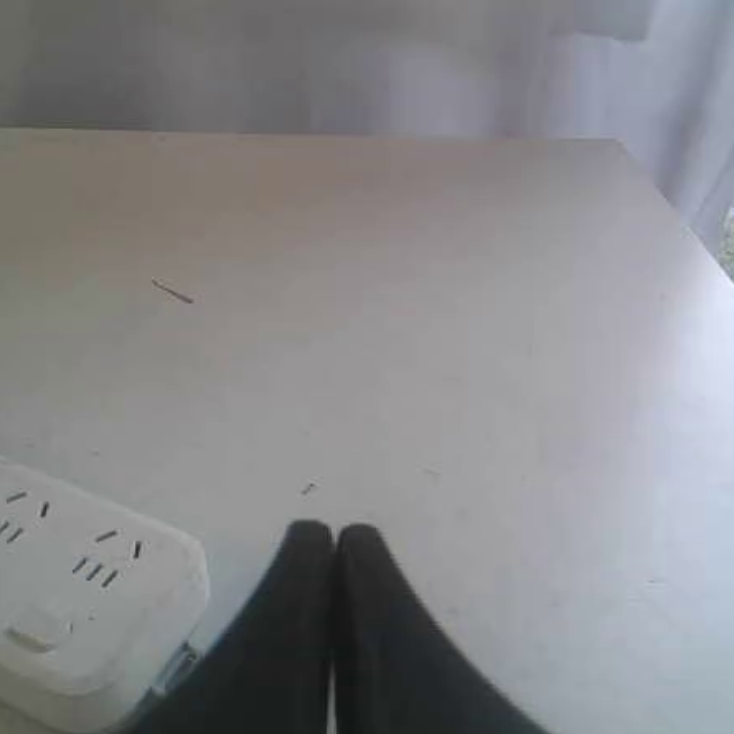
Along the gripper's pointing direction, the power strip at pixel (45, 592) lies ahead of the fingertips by 9.9 centimeters.
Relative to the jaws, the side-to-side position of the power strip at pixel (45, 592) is 8.2 centimeters to the left.
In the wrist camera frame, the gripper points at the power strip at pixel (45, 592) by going down.
